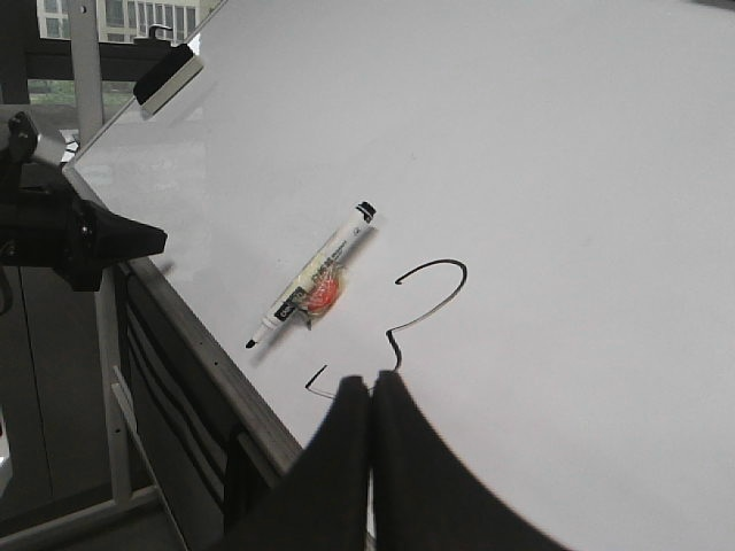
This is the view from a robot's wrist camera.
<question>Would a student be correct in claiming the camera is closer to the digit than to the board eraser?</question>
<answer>yes</answer>
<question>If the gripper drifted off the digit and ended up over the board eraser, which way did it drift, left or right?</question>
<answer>left</answer>
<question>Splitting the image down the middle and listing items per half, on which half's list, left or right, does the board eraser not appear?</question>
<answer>right</answer>
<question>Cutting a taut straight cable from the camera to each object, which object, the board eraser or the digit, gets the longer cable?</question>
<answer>the board eraser</answer>
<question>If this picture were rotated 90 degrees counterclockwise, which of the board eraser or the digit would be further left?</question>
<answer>the board eraser</answer>
